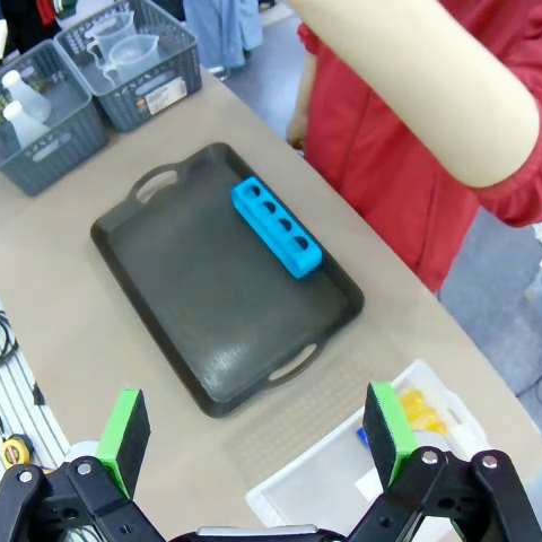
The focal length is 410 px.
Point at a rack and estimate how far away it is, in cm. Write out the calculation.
Location: (276, 227)
Endpoints: (239, 183), (313, 269)
Span in pixels = sqrt((313 - 239)^2 + (269 - 183)^2) = 113 px
Real span ≈ 17.7 cm
Depth = focal length * real span / span in pixels = 410 * 17.7 / 113 = 64.2 cm
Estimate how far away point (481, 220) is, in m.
1.60
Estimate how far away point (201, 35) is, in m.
1.71
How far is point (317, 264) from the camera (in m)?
0.63
